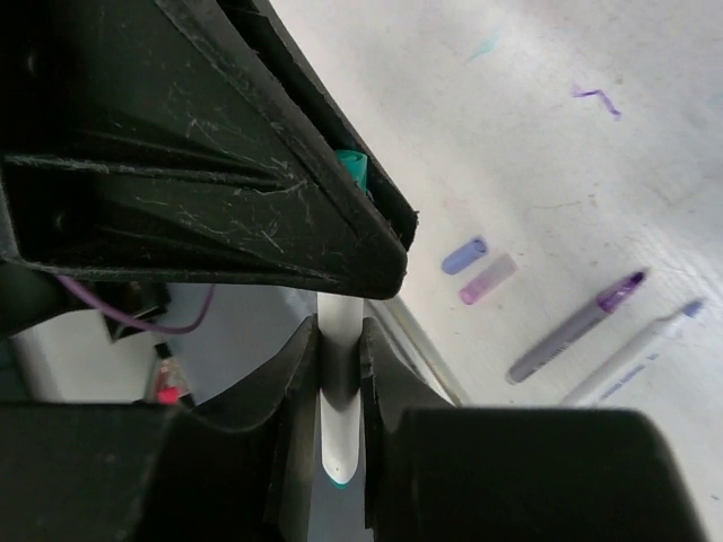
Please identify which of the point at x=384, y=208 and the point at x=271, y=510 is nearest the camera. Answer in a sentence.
The point at x=384, y=208 and the point at x=271, y=510 differ in depth, and the closer of them is the point at x=271, y=510.
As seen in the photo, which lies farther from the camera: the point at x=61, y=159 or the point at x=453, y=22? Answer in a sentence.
Of the point at x=61, y=159 and the point at x=453, y=22, the camera is farther from the point at x=453, y=22.
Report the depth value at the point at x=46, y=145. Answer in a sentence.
The camera sees the point at x=46, y=145 at a depth of 8.3cm.
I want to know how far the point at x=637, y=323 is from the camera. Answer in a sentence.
The depth at the point at x=637, y=323 is 22.5cm.
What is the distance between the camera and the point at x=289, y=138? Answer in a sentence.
The camera is separated from the point at x=289, y=138 by 8.5cm.
